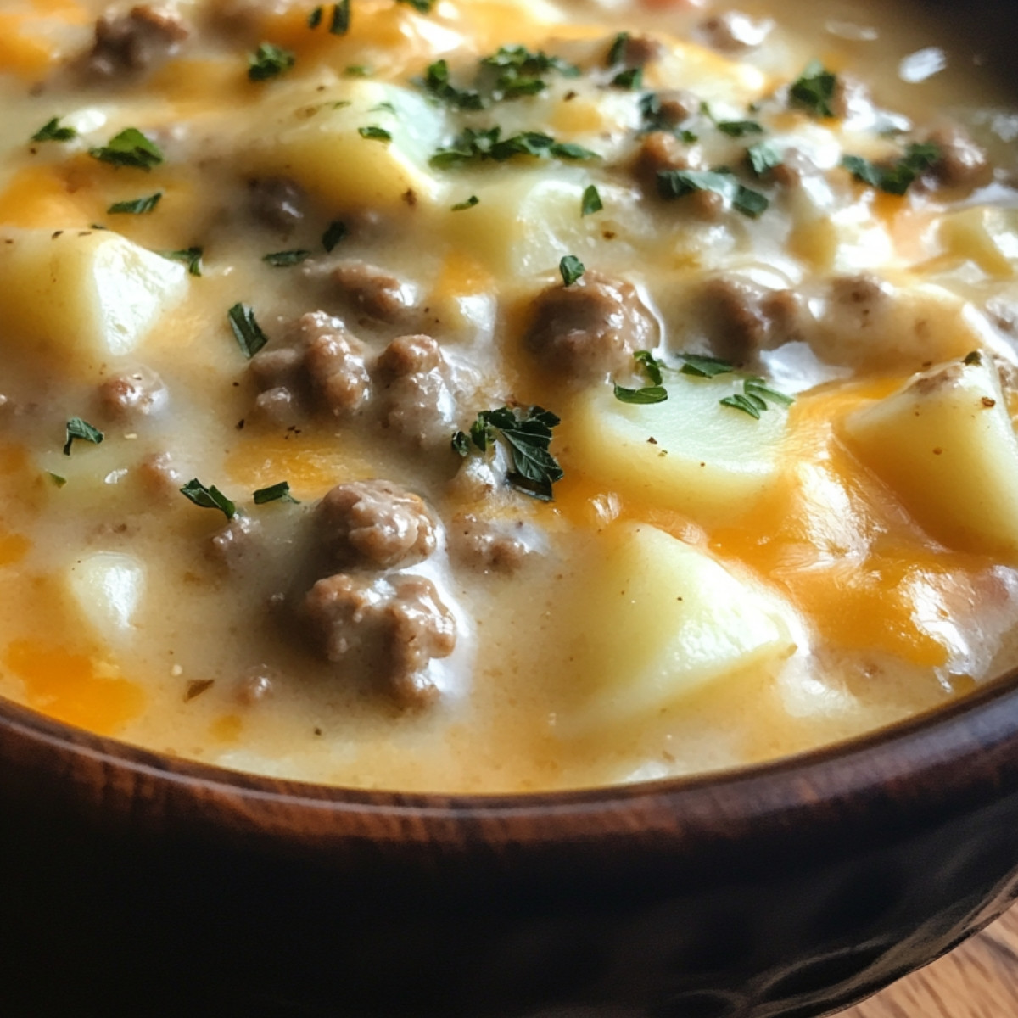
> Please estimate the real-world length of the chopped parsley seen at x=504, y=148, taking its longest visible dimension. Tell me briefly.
22 mm end to end.
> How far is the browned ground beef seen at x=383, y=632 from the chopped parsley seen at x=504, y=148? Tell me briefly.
Around 82 mm.
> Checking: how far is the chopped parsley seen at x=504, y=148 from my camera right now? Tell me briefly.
I'd estimate 251 mm.
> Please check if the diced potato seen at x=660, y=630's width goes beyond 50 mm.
no
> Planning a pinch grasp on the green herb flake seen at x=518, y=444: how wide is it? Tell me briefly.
9 mm, roughly.
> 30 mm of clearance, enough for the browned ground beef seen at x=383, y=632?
yes
